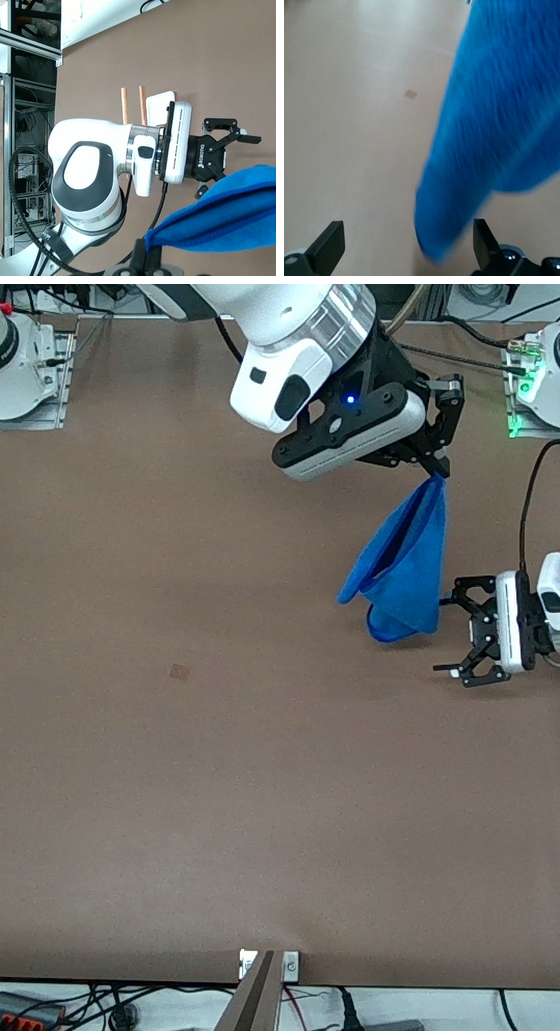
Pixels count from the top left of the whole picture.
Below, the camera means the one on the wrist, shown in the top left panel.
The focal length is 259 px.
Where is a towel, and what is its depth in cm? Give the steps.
Location: (252, 207)
Endpoints: (234, 173), (256, 247)
Size in the image = √((256 − 234)² + (247 − 173)²) = 77 px
Actual size ≈ 5.8 cm
Distance from the camera = focal length × actual size / size in the image = 259 × 5.8 / 77 = 19.5 cm
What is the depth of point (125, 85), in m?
0.90
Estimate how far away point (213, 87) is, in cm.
68.0
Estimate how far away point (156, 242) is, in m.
0.15
